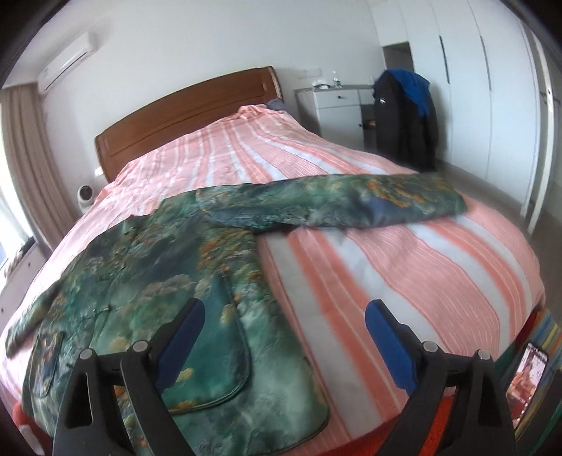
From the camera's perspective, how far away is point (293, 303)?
22.2 centimetres

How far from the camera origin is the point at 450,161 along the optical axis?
5.076ft

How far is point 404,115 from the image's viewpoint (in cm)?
138.2

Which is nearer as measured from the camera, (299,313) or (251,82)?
(299,313)

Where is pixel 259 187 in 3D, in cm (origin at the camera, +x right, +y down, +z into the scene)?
(-4.1, -11.1, 44.8)

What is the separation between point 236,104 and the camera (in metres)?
1.70

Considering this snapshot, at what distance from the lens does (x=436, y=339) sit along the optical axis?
0.457ft

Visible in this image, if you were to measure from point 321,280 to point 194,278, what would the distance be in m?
0.15

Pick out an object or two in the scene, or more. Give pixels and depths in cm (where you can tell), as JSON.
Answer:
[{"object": "phone", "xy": [530, 368]}, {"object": "white cabinet", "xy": [337, 105], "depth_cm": 163.0}]

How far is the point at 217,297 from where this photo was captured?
8.46 inches

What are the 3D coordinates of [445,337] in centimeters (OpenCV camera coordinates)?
(15.1, 8.9, 13.6)

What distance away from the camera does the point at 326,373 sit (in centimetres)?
15.3

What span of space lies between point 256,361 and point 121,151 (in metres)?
2.29

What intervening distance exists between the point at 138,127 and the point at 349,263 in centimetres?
219.3

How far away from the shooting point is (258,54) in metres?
1.61

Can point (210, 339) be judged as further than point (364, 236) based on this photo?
No

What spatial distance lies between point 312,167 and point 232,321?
458 mm
